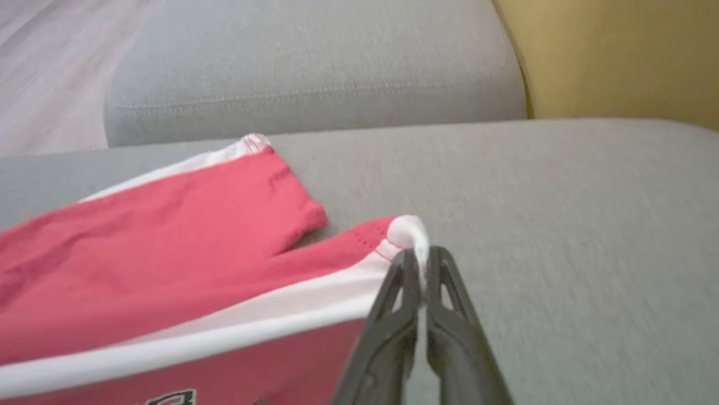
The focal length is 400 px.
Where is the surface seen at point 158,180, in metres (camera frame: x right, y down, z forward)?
(-0.159, -0.016, 0.344)

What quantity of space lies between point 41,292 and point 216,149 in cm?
17.4

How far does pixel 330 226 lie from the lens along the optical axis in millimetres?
287

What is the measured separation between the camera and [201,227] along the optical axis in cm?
29.7

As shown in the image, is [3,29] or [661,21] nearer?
[661,21]

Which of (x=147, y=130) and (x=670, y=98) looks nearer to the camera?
(x=670, y=98)

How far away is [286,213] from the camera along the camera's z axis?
291 millimetres

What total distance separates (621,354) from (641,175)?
0.544 ft

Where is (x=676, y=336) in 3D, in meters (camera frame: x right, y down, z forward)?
(0.184, 0.078, 0.202)

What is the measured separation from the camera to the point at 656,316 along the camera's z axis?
211mm

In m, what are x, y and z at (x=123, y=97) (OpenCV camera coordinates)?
(-0.289, -0.128, 0.543)

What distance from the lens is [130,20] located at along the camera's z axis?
1589 mm

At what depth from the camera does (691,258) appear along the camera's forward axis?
235 millimetres

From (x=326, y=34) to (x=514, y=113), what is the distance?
0.265 m

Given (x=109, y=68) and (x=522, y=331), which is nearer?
(x=522, y=331)

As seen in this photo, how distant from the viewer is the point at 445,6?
0.579 m

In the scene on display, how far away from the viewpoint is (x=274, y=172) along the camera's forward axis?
33.4 cm

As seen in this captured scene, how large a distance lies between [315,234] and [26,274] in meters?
0.184

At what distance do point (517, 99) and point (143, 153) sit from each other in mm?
427

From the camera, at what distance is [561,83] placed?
460 mm

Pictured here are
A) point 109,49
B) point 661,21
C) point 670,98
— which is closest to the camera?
point 661,21

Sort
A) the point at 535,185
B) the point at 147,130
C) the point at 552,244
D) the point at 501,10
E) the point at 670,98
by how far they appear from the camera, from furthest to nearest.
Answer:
the point at 501,10 > the point at 147,130 > the point at 670,98 > the point at 535,185 > the point at 552,244

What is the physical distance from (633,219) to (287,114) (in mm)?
399
